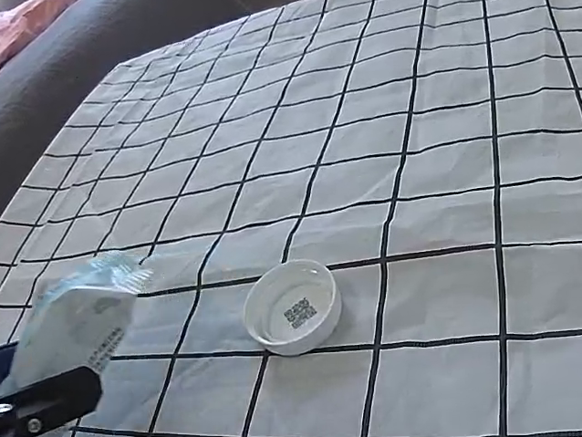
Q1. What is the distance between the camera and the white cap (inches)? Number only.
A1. 9.2

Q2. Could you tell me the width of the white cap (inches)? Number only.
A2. 1.6

